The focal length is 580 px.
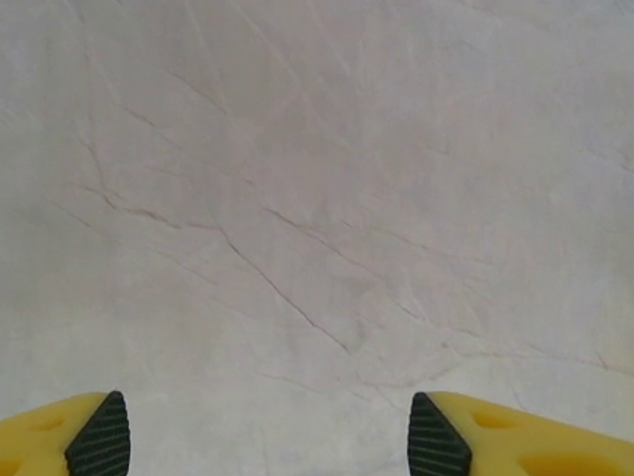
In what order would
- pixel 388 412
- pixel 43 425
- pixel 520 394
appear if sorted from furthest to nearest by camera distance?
1. pixel 520 394
2. pixel 388 412
3. pixel 43 425

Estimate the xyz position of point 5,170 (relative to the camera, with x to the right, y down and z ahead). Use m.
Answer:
(-0.087, -0.019, 0.151)

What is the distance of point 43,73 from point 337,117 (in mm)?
93

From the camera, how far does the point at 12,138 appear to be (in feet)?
0.50

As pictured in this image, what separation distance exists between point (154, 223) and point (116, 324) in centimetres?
3.2

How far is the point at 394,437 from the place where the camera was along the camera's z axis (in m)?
0.20

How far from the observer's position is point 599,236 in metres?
0.24

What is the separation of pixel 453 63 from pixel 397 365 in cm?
10.9

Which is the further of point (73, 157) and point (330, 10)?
point (330, 10)

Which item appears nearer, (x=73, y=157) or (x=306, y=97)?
(x=73, y=157)

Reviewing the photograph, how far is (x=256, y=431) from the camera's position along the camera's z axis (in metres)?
0.18

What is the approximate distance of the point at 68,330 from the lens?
6.28 inches

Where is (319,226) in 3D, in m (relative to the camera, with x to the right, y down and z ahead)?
(0.001, -0.004, 0.190)

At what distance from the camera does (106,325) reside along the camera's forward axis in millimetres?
164

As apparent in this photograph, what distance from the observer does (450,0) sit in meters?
0.21

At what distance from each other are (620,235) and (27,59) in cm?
22.8

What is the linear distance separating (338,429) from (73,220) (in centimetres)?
10.9

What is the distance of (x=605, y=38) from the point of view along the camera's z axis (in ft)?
0.78

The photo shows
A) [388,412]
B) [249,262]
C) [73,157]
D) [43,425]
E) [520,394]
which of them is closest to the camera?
[43,425]

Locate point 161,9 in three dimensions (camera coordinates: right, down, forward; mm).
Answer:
(-47, -69, 167)

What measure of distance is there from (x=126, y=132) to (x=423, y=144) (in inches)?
4.02

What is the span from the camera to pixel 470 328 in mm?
215

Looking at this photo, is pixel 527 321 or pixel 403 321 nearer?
pixel 403 321
